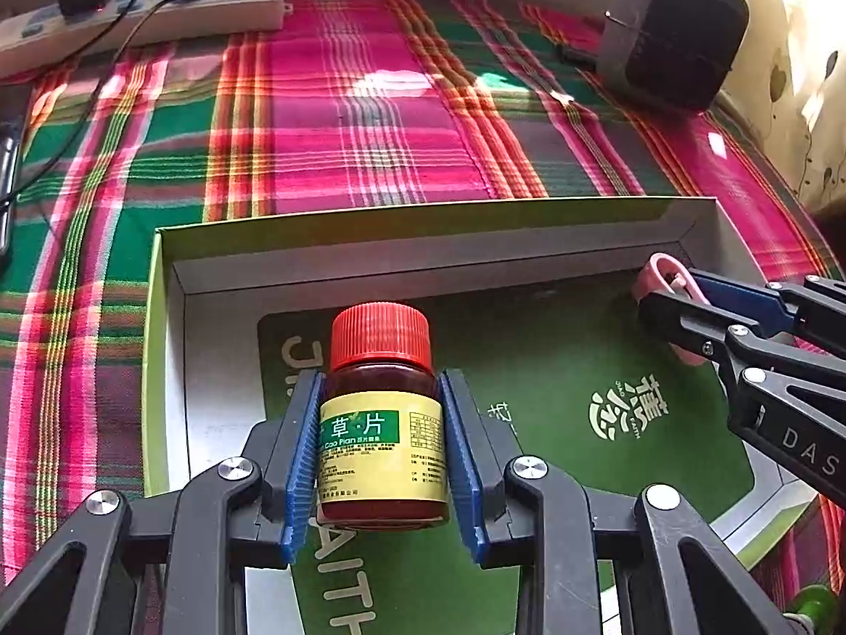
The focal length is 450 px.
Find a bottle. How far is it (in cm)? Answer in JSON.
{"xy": [379, 440], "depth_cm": 8.8}
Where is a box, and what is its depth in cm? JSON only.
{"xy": [521, 287], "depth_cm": 16.8}
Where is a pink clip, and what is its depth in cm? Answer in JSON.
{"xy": [662, 273], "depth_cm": 16.0}
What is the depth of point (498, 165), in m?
0.215
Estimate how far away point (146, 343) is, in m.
0.099
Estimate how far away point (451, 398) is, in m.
0.101
